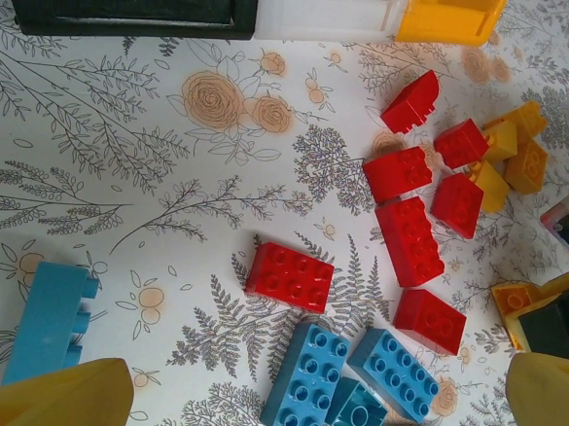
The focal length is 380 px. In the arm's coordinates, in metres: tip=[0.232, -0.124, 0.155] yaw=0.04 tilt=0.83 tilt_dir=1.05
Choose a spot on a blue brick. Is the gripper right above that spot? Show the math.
Blue brick: at (380, 360)
Where the gripper would land: (193, 344)
Error right in the picture ~ 0.117 m
Error up in the picture ~ -0.014 m
Picture right, in the arm's axes = (cos(yaw), sin(yaw)) = (cos(0.04), sin(0.04)) = (0.999, 0.040)
Picture up, in the arm's axes = (-sin(yaw), cos(yaw)) = (-0.040, 0.999)
Move = error right * picture right + error up * picture up = 0.117 * (0.999, 0.040) + (-0.014) * (-0.040, 0.999) = (0.117, -0.009) m
Goal = tip + move = (0.232, -0.124) + (0.117, -0.009) = (0.349, -0.133) m
Length of the move = sqrt(0.117**2 + (-0.009)**2) = 0.117 m
Lined up (within 0.02 m)? 0.117 >= 0.02, so no
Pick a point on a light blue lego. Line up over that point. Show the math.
Light blue lego: at (301, 396)
Where the gripper would land: (193, 344)
Error right in the picture ~ 0.059 m
Error up in the picture ~ -0.030 m
Picture right, in the arm's axes = (cos(yaw), sin(yaw)) = (cos(0.04), sin(0.04)) = (0.999, 0.040)
Picture up, in the arm's axes = (-sin(yaw), cos(yaw)) = (-0.040, 0.999)
Move = error right * picture right + error up * picture up = 0.059 * (0.999, 0.040) + (-0.030) * (-0.040, 0.999) = (0.060, -0.028) m
Goal = tip + move = (0.232, -0.124) + (0.060, -0.028) = (0.292, -0.152) m
Length of the move = sqrt(0.060**2 + (-0.028)**2) = 0.066 m
Already lined up (within 0.02 m)? 0.066 >= 0.02, so no
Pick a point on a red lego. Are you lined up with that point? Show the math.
Red lego: at (287, 276)
Where the gripper would land: (193, 344)
Error right in the picture ~ 0.049 m
Error up in the picture ~ 0.038 m
Picture right, in the arm's axes = (cos(yaw), sin(yaw)) = (cos(0.04), sin(0.04)) = (0.999, 0.040)
Picture up, in the arm's axes = (-sin(yaw), cos(yaw)) = (-0.040, 0.999)
Move = error right * picture right + error up * picture up = 0.049 * (0.999, 0.040) + 0.038 * (-0.040, 0.999) = (0.047, 0.040) m
Goal = tip + move = (0.232, -0.124) + (0.047, 0.040) = (0.279, -0.084) m
Length of the move = sqrt(0.047**2 + 0.040**2) = 0.062 m
Lined up (within 0.02 m)? 0.062 >= 0.02, so no
